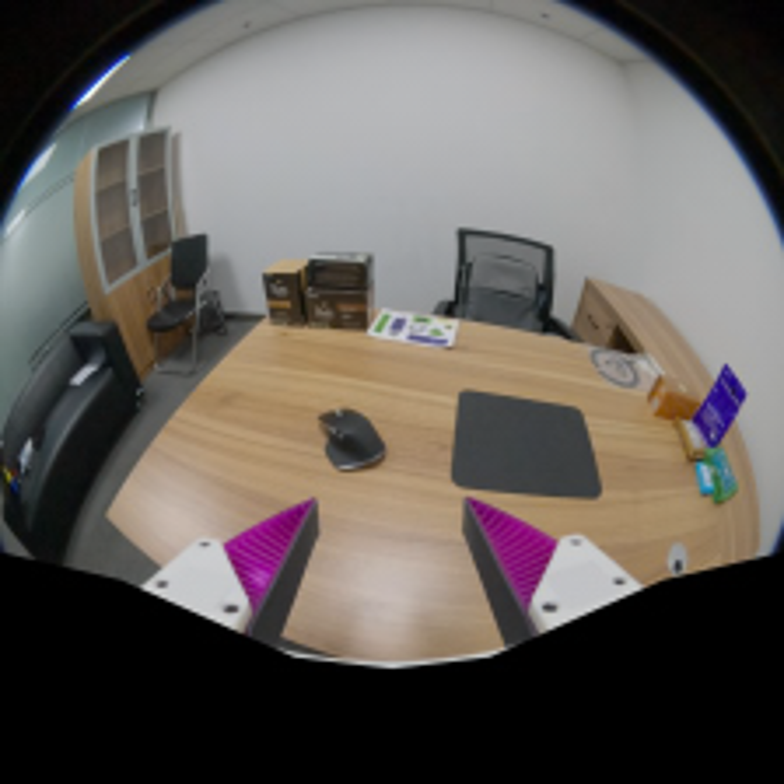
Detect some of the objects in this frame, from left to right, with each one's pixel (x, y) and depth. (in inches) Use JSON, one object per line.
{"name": "black chair", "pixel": [187, 292], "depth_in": 77.9}
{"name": "brown cardboard box", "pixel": [285, 285], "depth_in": 25.4}
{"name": "brown cardboard box", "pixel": [327, 309], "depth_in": 26.8}
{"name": "black computer mouse", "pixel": [351, 446], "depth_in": 16.8}
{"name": "black chair", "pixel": [498, 278], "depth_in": 40.9}
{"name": "black mouse pad", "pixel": [502, 442], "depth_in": 18.2}

